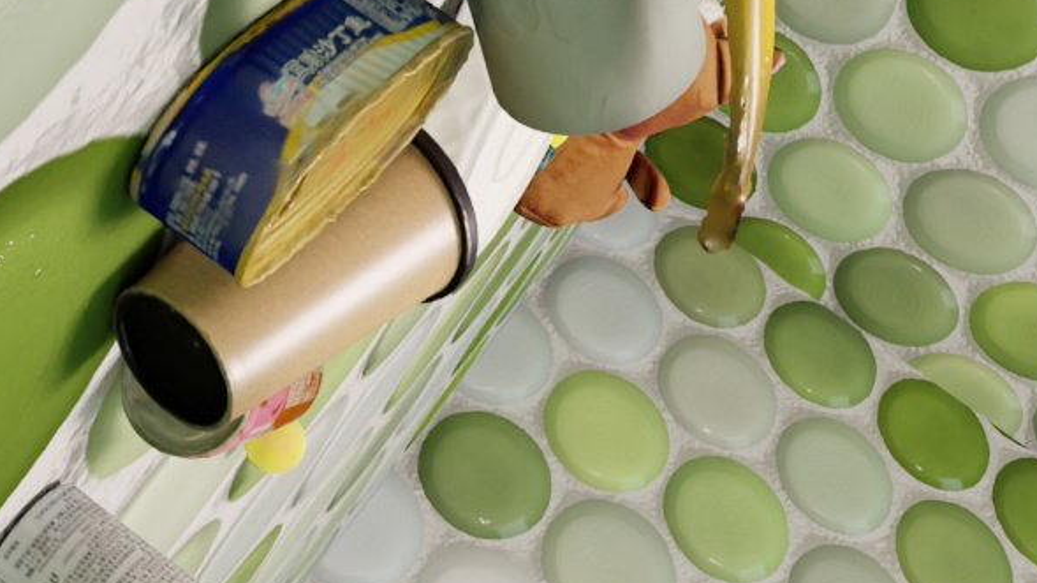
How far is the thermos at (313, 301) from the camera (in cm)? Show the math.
Edges: (131, 377), (460, 179)
Real span across the line of sight ≈ 14.8 cm
Span in the image = sqrt((460 - 131)^2 + (377 - 179)^2) = 384 px
Focal length ≈ 1620 px
Depth = focal length * real span / span in the image = 1620 * 14.8 / 384 = 62.4 cm
